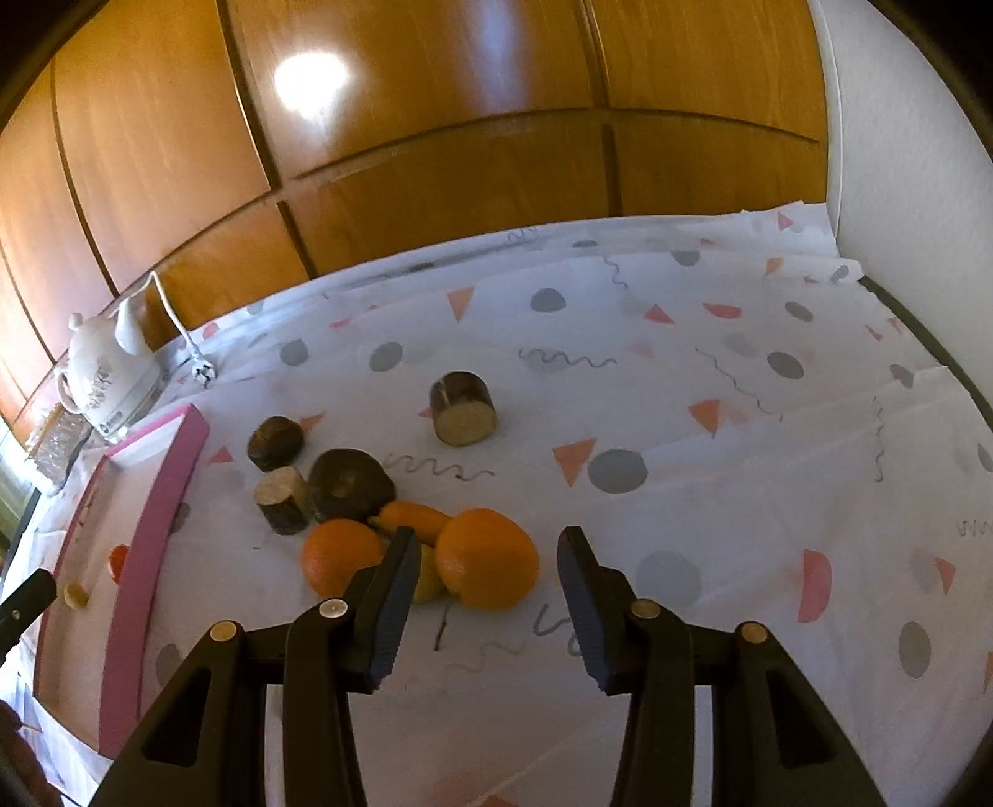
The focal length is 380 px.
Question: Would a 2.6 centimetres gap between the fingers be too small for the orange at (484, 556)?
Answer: yes

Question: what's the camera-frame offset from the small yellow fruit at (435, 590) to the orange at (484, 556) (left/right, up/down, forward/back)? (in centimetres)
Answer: right: 2.0 centimetres; up: 2.1 centimetres; back: 1.6 centimetres

